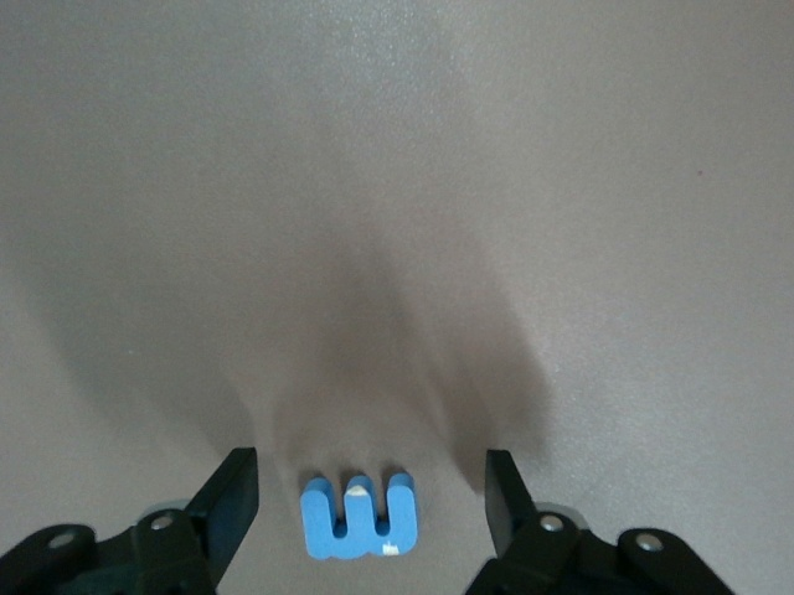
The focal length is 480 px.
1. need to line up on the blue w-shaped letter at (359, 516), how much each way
left by 0.3 centimeters, then down by 0.4 centimeters
